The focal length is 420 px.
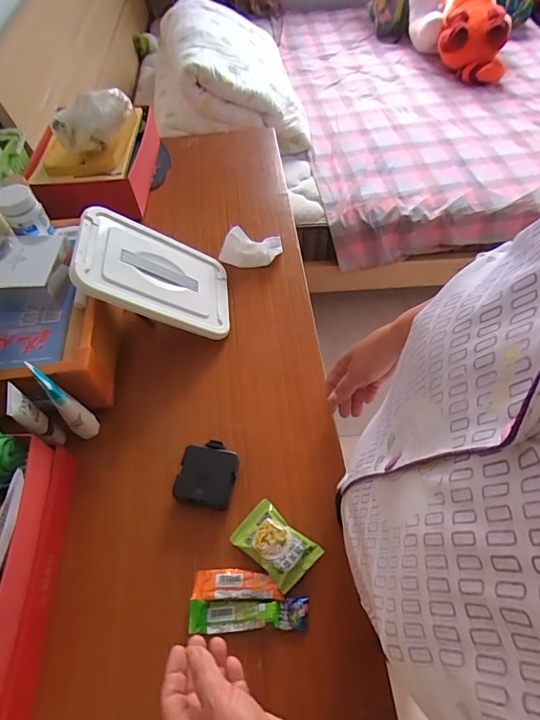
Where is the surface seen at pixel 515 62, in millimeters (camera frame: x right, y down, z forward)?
(1118, -1353, 1931)

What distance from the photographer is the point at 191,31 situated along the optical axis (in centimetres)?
153.6

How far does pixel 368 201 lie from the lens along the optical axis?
1.348 metres

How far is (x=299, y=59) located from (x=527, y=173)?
114.7 cm

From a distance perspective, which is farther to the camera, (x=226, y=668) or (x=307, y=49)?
(x=307, y=49)

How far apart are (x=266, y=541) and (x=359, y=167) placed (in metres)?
1.361

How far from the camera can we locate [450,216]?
1.330m

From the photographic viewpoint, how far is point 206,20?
1678 mm

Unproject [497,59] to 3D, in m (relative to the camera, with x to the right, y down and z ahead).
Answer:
(0.995, -1.317, 1.858)

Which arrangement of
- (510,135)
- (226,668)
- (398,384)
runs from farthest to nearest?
(510,135), (226,668), (398,384)

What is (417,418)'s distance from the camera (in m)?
0.276

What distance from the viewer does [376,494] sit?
308 mm

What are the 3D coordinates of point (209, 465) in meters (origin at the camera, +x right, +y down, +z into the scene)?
(-0.078, 0.137, 0.551)

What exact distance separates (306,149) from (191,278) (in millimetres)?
1065

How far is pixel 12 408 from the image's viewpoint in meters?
0.508

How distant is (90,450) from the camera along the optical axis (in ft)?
1.927

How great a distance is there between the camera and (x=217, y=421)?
0.634 metres

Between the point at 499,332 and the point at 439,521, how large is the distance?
105 millimetres

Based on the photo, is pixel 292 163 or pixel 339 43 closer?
pixel 292 163

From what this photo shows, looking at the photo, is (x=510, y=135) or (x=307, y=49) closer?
(x=510, y=135)

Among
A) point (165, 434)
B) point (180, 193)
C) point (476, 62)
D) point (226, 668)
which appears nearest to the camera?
point (226, 668)

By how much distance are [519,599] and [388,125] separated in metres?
1.837

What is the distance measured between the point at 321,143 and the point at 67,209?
39.77 inches
